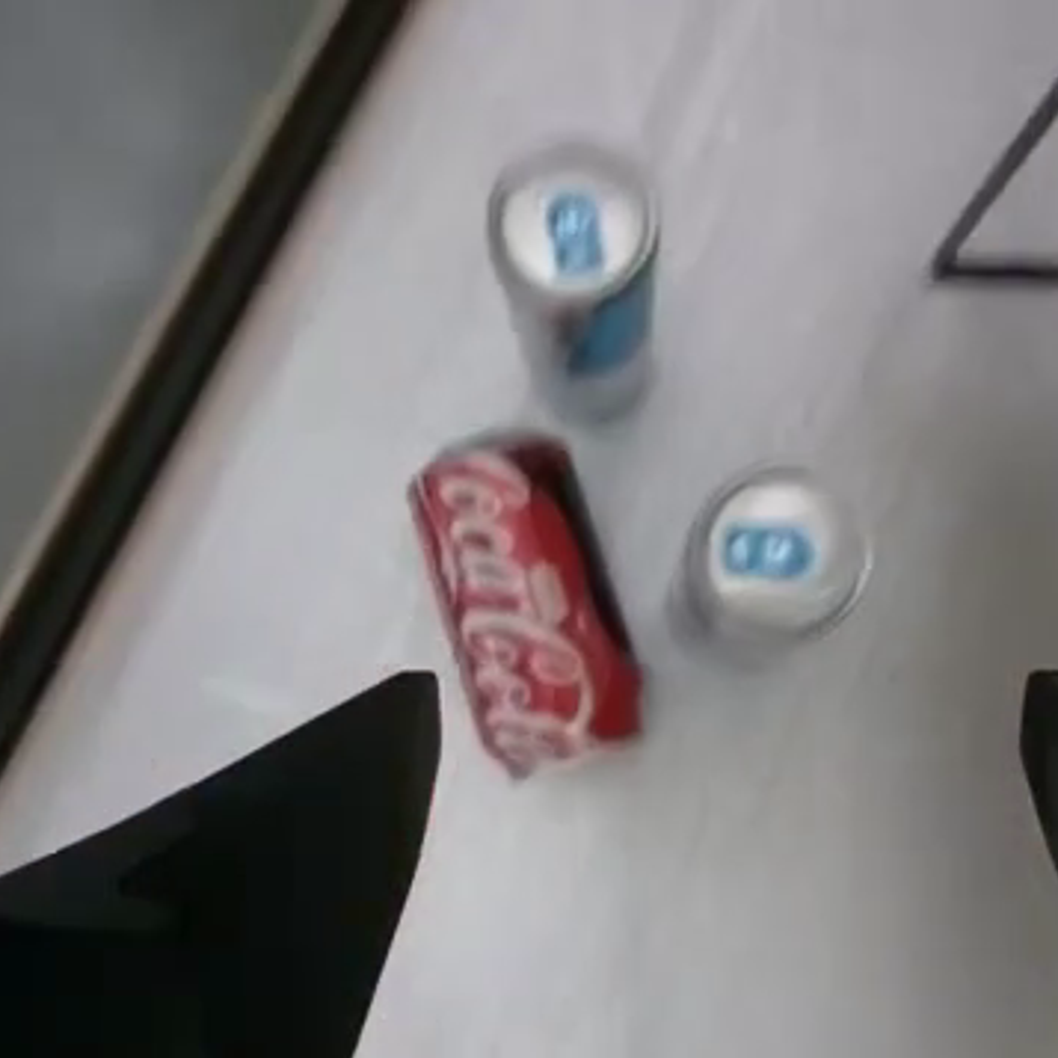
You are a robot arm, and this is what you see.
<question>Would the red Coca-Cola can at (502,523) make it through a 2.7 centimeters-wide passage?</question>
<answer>No</answer>
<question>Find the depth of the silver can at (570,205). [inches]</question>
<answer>About 11.2 inches</answer>
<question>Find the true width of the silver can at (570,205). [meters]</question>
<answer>About 0.046 meters</answer>
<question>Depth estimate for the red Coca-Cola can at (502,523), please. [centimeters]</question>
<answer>About 34.0 centimeters</answer>
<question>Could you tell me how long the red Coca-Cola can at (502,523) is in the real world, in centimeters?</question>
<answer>About 12.0 centimeters</answer>
